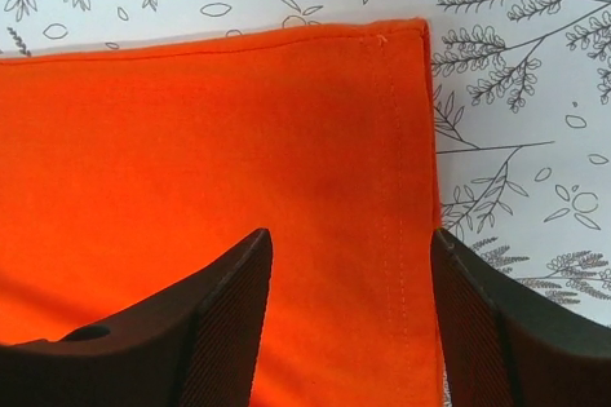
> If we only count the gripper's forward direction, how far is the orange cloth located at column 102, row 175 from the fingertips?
Roughly 5.1cm
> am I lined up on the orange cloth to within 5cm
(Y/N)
N
